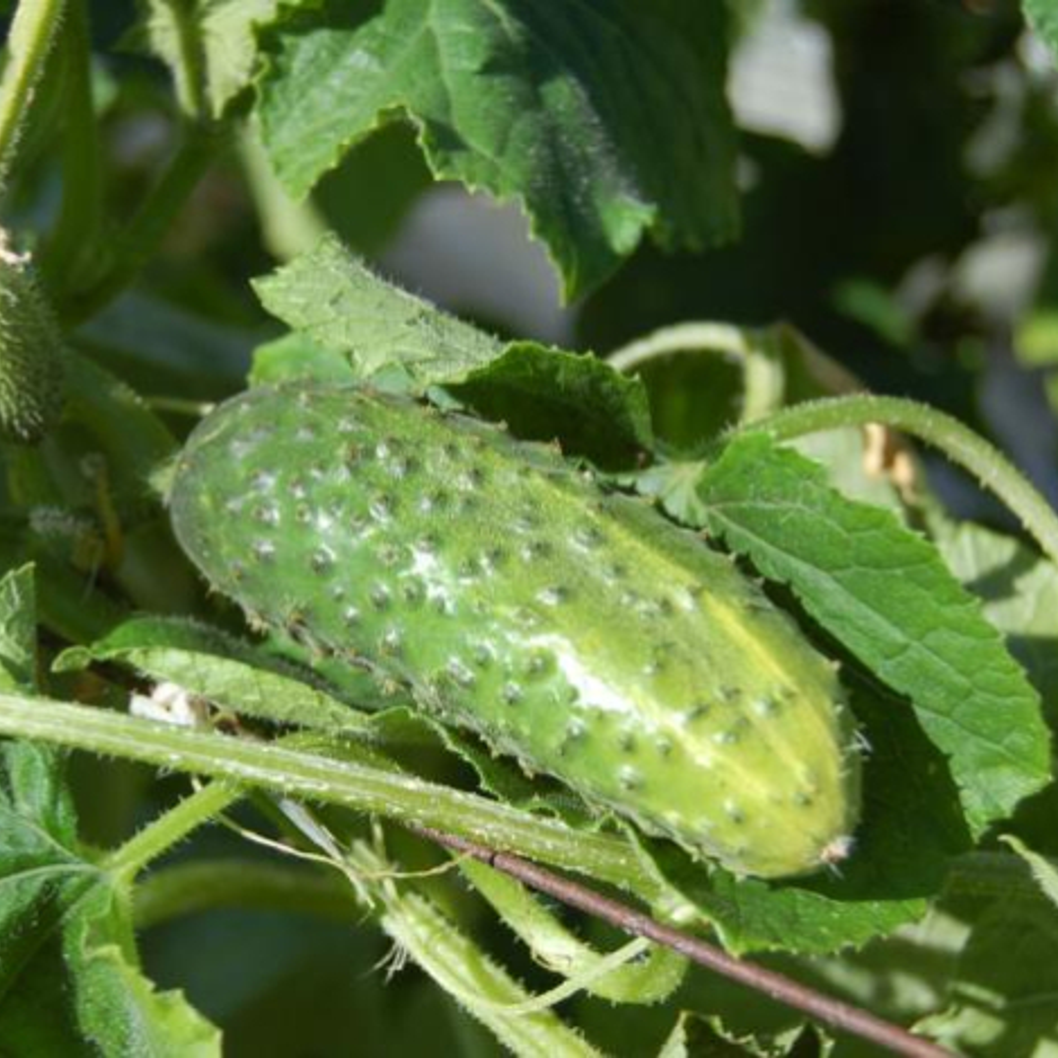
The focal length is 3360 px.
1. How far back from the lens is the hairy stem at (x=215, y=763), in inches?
17.6 inches.
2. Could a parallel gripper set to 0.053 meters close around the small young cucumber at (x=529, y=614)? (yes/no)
Yes.
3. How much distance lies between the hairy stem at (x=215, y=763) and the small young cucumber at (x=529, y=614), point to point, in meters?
0.047 meters.
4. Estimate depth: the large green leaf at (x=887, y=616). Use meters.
0.456 meters.
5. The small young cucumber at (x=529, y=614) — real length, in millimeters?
99 millimeters.
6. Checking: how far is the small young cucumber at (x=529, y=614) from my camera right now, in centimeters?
43.7 centimeters.
